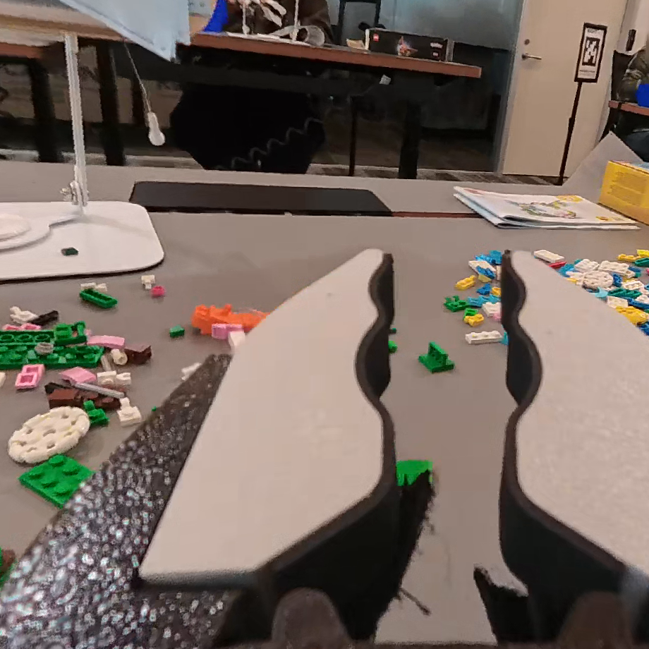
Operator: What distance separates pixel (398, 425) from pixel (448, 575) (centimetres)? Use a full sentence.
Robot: The real-world distance between pixel (398, 425) and pixel (448, 575) is approximately 8.7 cm.
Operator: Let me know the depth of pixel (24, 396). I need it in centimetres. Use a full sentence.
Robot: Measured from the camera, pixel (24, 396) is 29.9 cm away.
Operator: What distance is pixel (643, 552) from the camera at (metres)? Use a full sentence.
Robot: The distance from the camera to pixel (643, 552) is 0.060 m.
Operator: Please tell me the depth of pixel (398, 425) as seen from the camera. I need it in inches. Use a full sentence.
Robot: In camera coordinates, pixel (398, 425) has a depth of 10.9 in.
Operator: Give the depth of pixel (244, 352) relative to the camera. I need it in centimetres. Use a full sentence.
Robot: The depth of pixel (244, 352) is 10.0 cm.
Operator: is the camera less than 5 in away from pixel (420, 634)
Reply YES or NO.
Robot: NO.
